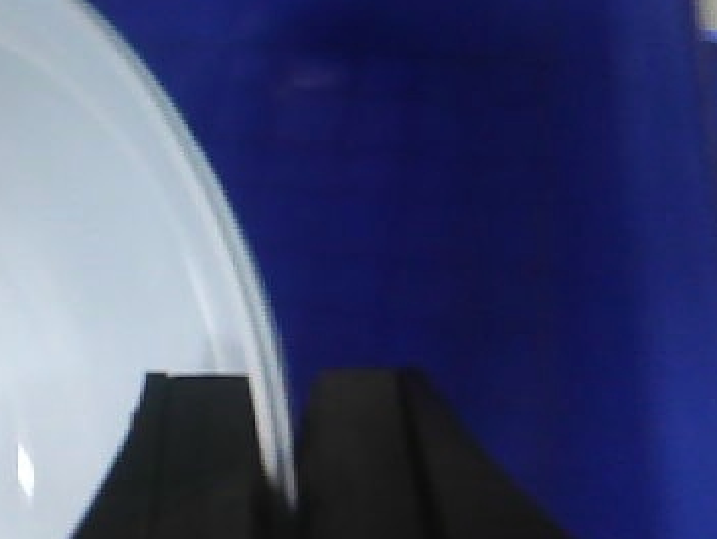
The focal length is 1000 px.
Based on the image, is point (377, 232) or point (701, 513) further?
point (377, 232)

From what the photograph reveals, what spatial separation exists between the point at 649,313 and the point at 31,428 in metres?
0.128

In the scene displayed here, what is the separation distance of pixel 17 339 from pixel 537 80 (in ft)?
1.222

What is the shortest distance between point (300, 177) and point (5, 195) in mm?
318

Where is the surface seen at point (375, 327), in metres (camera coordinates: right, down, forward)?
(0.007, 0.023, 0.417)

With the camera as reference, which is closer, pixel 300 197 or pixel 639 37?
pixel 639 37

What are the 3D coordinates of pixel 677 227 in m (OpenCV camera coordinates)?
(0.068, -0.009, 0.222)

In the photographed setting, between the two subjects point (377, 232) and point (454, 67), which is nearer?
point (377, 232)

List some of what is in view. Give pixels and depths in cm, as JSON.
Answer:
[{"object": "blue bin", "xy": [481, 84], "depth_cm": 49.1}]

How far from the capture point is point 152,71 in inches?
19.91

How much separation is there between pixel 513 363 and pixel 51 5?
295mm

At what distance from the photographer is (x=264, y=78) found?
50.0 cm

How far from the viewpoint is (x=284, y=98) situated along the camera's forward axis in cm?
49.2

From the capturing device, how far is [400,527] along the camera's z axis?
92 mm

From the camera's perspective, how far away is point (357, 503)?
9.5 centimetres

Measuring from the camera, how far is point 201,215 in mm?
128

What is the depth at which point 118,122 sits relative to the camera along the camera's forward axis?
137 millimetres

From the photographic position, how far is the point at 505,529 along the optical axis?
8.6cm
